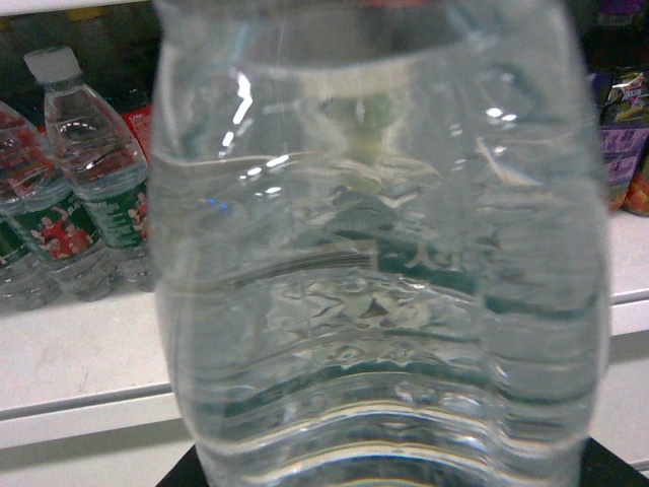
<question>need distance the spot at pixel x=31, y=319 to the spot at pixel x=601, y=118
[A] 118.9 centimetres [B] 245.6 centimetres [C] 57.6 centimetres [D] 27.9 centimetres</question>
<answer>[C] 57.6 centimetres</answer>
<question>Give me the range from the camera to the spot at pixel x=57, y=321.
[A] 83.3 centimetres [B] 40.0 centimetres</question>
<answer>[B] 40.0 centimetres</answer>
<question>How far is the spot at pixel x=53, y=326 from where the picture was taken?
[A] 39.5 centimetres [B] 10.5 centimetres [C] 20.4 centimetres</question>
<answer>[A] 39.5 centimetres</answer>
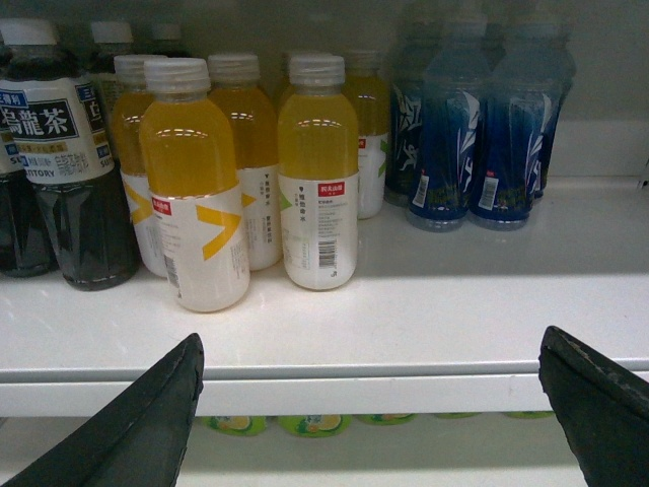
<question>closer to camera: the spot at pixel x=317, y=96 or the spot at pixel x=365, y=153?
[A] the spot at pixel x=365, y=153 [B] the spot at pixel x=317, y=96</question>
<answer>[B] the spot at pixel x=317, y=96</answer>
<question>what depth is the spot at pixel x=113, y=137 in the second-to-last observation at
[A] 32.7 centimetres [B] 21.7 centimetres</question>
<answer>[A] 32.7 centimetres</answer>
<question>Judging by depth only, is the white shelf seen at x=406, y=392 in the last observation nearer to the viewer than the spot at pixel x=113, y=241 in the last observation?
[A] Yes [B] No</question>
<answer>[A] Yes</answer>
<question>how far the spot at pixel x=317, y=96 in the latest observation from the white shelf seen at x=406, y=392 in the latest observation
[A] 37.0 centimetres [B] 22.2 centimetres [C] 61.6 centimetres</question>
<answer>[B] 22.2 centimetres</answer>
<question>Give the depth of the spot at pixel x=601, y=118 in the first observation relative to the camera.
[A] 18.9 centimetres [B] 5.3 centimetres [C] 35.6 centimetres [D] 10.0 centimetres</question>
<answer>[C] 35.6 centimetres</answer>
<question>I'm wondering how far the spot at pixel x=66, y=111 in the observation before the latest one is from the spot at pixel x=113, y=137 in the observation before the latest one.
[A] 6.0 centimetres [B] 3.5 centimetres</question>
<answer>[B] 3.5 centimetres</answer>
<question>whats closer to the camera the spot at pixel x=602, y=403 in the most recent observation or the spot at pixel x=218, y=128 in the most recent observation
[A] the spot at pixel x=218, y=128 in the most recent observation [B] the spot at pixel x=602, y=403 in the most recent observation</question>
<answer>[B] the spot at pixel x=602, y=403 in the most recent observation</answer>
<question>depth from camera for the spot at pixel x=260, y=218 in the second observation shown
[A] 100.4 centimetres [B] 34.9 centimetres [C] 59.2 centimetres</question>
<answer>[B] 34.9 centimetres</answer>
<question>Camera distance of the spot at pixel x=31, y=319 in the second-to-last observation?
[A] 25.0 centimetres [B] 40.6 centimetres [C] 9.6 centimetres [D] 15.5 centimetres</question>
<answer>[B] 40.6 centimetres</answer>
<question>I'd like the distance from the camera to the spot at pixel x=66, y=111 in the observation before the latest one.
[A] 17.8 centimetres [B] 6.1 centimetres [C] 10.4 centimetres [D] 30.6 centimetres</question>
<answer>[D] 30.6 centimetres</answer>
